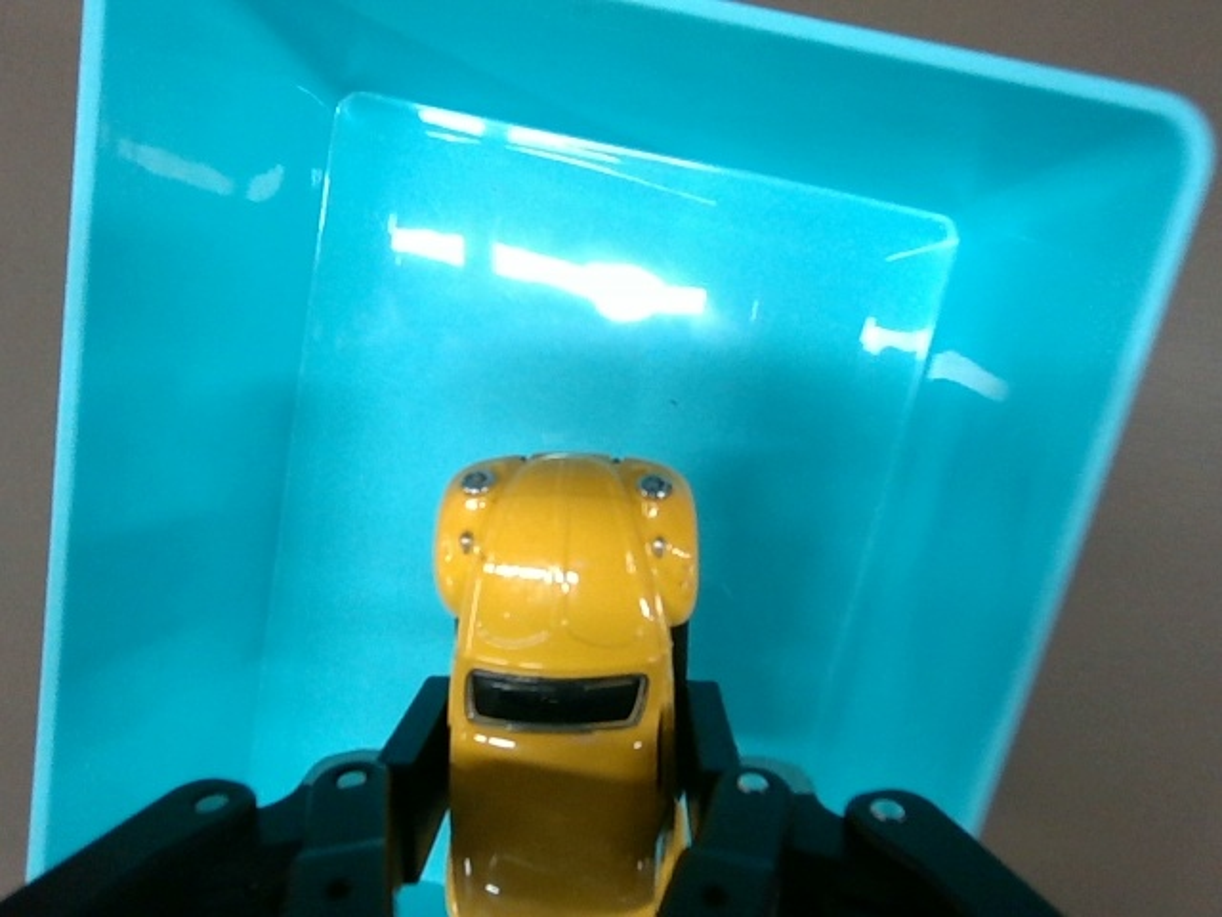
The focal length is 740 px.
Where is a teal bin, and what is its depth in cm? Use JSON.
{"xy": [837, 272], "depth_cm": 25.9}
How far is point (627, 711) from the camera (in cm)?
12.5
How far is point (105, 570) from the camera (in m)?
0.205
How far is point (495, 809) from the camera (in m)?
0.124
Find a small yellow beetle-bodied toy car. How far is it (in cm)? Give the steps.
Pixel: (566, 553)
Opposite edges: (451, 685), (674, 685)
Size in pixels = 674 − 451 = 223 px
Physical size ≈ 3.9 cm
Depth = focal length × physical size / size in pixels = 740 × 3.9 / 223 = 12.9 cm
